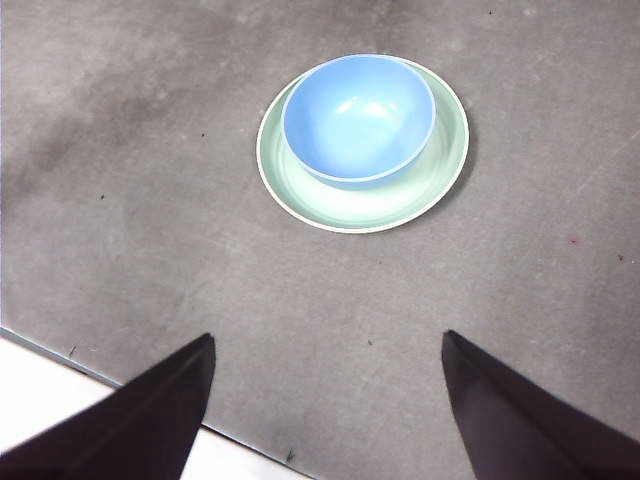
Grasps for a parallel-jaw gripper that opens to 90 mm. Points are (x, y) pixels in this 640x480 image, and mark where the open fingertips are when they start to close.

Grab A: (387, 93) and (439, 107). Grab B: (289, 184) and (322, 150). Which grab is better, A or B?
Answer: B

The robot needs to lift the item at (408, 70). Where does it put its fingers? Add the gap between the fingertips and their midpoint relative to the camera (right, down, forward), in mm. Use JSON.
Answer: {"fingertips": [[275, 114], [327, 133]], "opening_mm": 59, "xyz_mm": [-26, -111, 437]}

